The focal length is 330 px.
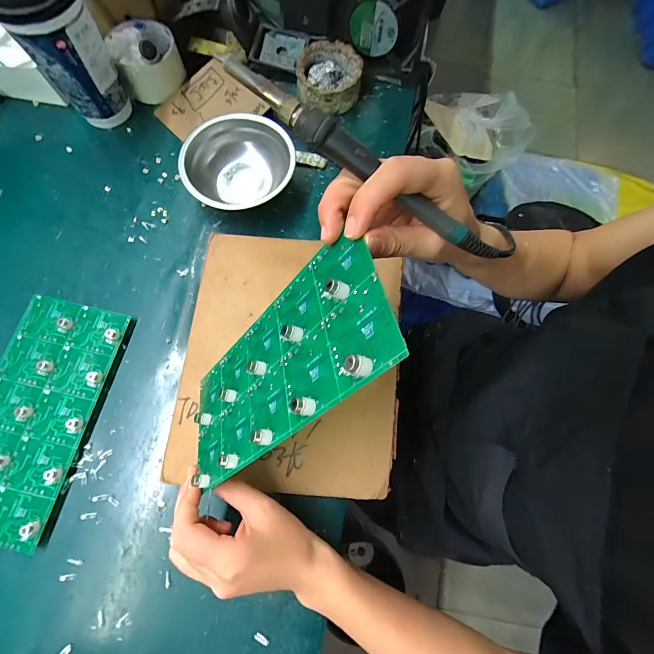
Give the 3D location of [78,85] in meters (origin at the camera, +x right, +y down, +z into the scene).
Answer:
(-0.283, -0.275, 0.381)

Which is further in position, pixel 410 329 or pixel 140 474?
pixel 410 329

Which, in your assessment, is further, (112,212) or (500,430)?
(112,212)

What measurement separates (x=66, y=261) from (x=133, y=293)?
0.092 metres

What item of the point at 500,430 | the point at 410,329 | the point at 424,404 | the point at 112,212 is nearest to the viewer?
the point at 500,430

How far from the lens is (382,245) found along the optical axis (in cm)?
19.8

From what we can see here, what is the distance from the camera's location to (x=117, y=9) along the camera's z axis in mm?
435

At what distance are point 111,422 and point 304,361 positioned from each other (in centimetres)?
25.4

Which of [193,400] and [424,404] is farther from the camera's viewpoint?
[424,404]

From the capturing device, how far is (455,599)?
975 millimetres

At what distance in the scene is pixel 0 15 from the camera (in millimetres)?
313

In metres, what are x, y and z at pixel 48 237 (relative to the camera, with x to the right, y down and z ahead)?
(-0.328, -0.105, 0.394)

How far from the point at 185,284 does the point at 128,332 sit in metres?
0.079

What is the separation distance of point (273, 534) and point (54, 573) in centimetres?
22.1

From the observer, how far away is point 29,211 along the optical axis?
40.2 cm

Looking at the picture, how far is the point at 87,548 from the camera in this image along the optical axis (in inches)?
12.07

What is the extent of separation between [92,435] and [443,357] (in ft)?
1.494

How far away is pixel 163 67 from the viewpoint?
0.434 meters

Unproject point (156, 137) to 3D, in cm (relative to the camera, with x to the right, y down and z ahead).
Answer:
(-22.5, -24.9, 43.9)

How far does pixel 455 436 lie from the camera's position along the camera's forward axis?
427 mm

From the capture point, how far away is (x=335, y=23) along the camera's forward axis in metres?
0.449

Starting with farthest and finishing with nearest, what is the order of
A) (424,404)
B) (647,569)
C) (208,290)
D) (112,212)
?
(424,404) > (112,212) > (208,290) > (647,569)

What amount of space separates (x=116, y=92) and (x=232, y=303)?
0.319m
